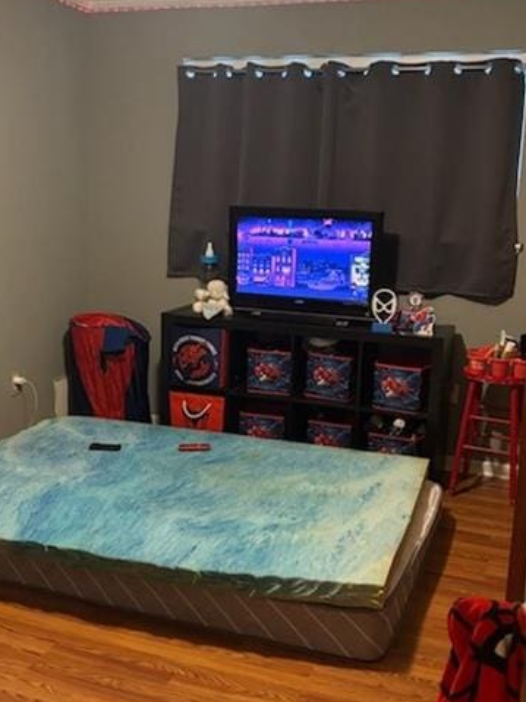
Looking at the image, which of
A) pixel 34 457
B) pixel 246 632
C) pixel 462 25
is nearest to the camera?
pixel 246 632

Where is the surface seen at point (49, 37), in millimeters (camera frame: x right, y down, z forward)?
(-1125, -1646, 4403)

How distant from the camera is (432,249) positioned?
4.29 metres

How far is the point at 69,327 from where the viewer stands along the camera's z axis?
4.79 m

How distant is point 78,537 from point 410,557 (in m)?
1.13

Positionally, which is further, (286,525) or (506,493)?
(506,493)

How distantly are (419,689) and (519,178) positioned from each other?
260cm

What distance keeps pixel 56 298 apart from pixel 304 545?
2.53 m

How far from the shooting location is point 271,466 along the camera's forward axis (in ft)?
11.3

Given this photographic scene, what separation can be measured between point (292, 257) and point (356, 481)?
1425 mm

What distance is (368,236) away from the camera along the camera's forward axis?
4.15m

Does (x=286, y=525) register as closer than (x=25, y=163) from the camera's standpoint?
Yes

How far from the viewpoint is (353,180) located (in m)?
4.36

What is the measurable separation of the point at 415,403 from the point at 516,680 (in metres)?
3.02

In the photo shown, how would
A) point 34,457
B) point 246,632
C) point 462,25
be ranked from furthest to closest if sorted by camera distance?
1. point 462,25
2. point 34,457
3. point 246,632

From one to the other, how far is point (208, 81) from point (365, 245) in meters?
1.30

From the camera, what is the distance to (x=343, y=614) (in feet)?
8.36

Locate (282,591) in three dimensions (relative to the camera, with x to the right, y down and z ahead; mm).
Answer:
(58, 732, 2549)

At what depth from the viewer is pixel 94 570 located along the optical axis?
278 cm

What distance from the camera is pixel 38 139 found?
441cm

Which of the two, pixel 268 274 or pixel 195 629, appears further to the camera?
pixel 268 274

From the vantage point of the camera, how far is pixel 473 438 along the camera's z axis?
4341 mm

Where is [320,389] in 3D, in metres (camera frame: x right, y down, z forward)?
(0.29, 0.19, 4.25)
